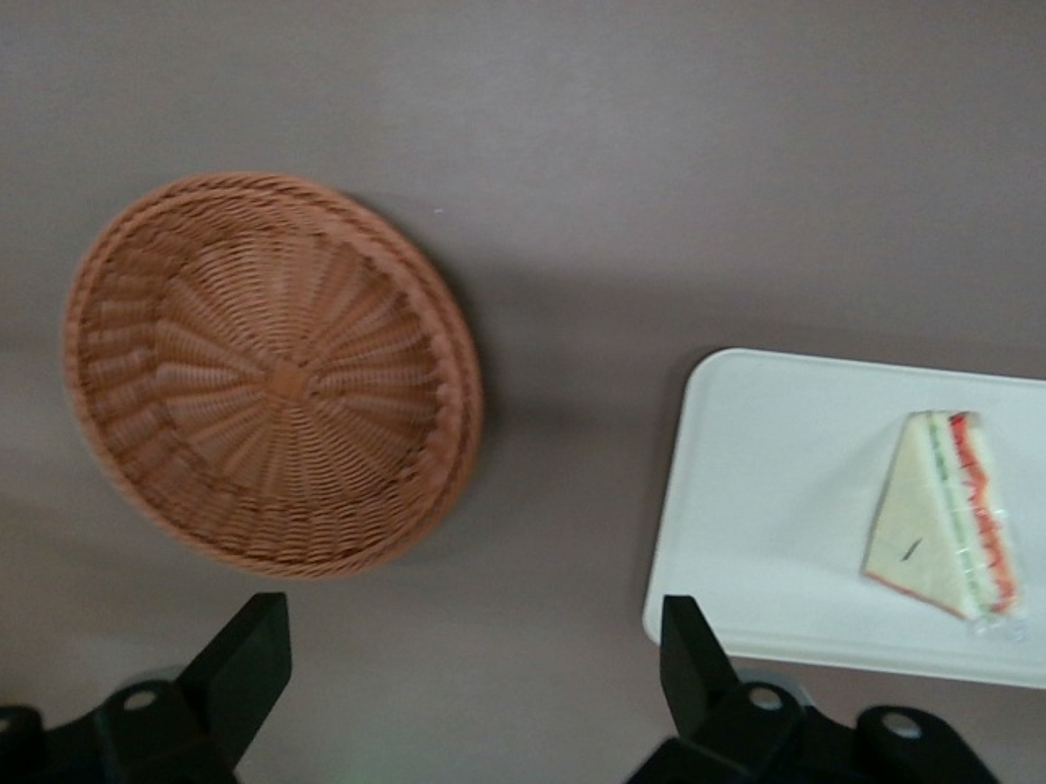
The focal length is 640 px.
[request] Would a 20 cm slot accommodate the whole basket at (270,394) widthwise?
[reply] nope
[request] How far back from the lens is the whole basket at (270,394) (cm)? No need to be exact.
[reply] It's 48 cm away.
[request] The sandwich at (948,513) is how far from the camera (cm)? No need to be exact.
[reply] Approximately 44 cm.
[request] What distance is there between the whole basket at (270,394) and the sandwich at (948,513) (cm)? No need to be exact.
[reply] roughly 49 cm
